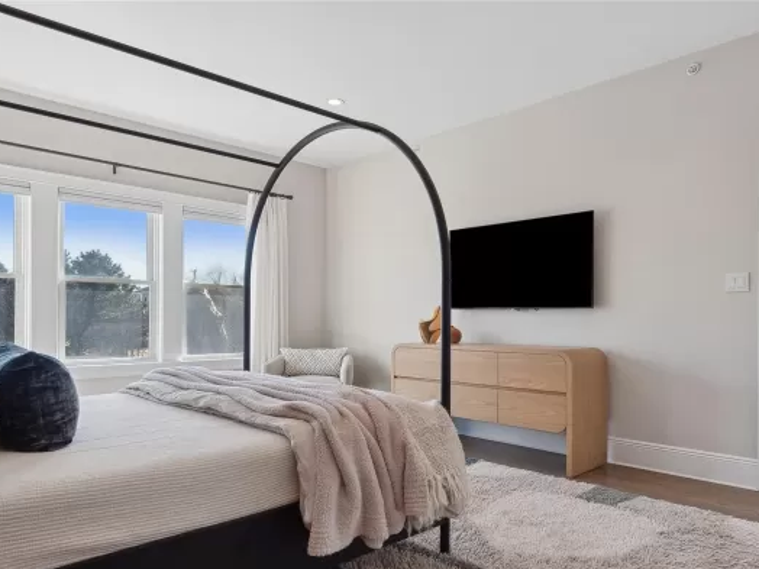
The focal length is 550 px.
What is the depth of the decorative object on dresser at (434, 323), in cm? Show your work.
Edges: (418, 330), (460, 330)
Actual size ≈ 33.3 cm
Size in pixels = 460 − 418 = 42 px
Depth = focal length × actual size / size in pixels = 550 × 33.3 / 42 = 436.1 cm
